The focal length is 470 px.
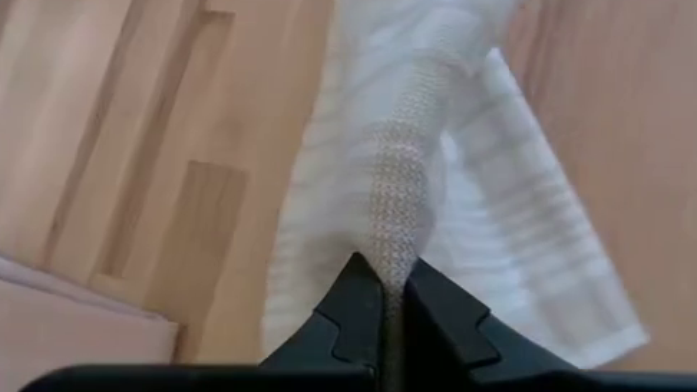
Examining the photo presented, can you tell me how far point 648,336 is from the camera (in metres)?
0.21

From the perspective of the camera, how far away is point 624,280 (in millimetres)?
215

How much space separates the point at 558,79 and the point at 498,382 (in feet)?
0.75

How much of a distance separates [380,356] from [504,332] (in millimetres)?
18

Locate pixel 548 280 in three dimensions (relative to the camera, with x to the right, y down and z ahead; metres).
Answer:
(0.090, 0.038, 0.213)

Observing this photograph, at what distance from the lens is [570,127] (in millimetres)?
235

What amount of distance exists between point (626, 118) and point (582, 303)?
0.09 meters

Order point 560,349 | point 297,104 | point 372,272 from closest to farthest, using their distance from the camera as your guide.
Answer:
point 372,272 < point 560,349 < point 297,104

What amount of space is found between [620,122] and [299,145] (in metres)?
0.17

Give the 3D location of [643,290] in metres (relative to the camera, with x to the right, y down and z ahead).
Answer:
(0.132, 0.042, 0.212)

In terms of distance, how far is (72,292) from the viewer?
279 mm

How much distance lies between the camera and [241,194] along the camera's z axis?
0.27 m

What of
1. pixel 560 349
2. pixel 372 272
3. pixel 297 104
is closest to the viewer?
pixel 372 272

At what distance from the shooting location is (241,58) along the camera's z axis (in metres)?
0.29

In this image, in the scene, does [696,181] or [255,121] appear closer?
[696,181]

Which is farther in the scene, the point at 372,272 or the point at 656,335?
the point at 656,335

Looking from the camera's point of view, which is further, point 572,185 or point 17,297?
point 17,297

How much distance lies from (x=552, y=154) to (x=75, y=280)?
284mm

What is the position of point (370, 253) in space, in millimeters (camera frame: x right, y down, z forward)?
(4, 12, 96)

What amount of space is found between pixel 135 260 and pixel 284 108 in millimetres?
128

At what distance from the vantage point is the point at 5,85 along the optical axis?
330 mm

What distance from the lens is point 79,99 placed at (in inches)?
12.26

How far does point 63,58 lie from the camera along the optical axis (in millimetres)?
323
